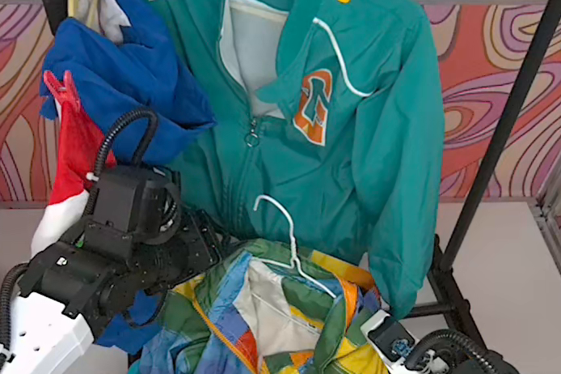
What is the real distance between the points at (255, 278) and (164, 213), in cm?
21.9
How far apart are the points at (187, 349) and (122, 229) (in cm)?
31.5
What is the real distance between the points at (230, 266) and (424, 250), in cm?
23.5
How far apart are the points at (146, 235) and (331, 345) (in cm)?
24.8
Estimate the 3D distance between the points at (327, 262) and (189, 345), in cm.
22.5
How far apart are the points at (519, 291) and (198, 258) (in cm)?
70.5
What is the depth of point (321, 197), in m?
0.773
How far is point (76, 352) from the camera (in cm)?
49.9
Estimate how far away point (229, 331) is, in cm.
78.5
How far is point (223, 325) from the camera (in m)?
0.784
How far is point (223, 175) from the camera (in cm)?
82.0
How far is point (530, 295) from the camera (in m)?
1.079
